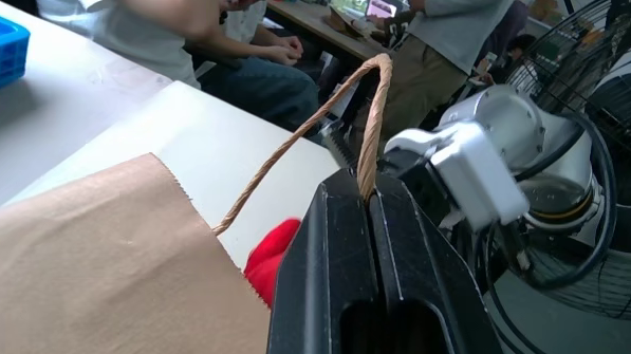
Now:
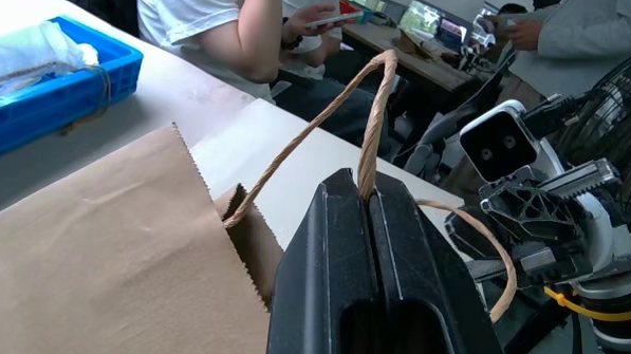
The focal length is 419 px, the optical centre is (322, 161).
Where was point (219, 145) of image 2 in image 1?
[129, 133]
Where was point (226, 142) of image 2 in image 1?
[137, 129]
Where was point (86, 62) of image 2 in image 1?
out of view
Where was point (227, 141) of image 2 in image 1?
[139, 128]
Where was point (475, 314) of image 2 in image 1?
on the gripper
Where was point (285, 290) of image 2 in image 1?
on the gripper
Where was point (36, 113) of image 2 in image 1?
out of view
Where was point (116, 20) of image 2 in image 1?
out of view
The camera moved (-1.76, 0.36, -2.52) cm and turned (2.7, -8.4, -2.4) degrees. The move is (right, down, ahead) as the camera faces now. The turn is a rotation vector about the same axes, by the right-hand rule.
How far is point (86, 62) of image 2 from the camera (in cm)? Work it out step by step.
Same point in image 1: out of view, so can't triangulate
Depth: about 45.0 cm
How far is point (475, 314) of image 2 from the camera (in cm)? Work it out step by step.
Same point in image 1: it moves with the camera, so can't triangulate
Depth: about 6.1 cm
